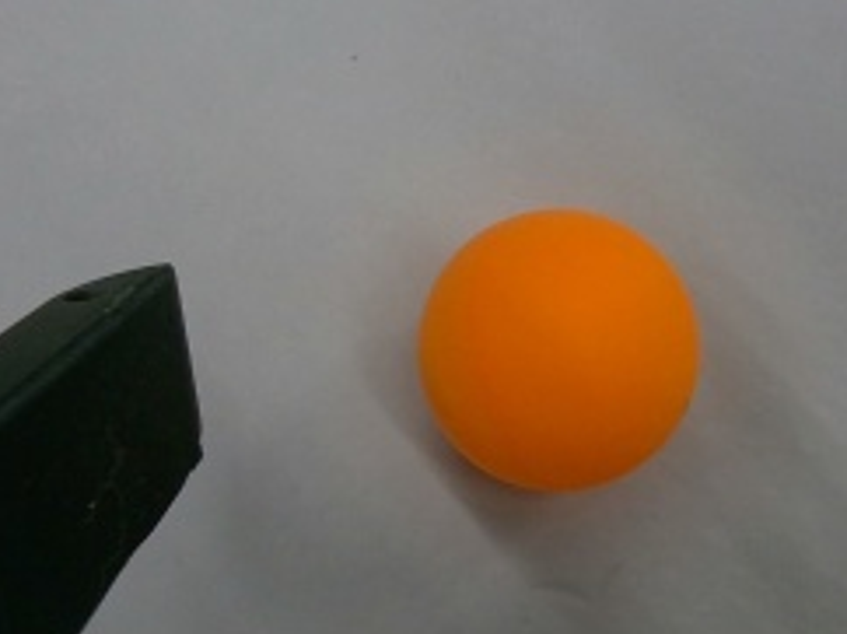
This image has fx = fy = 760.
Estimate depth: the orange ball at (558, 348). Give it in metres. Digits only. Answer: 0.10
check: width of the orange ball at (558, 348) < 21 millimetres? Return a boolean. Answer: False
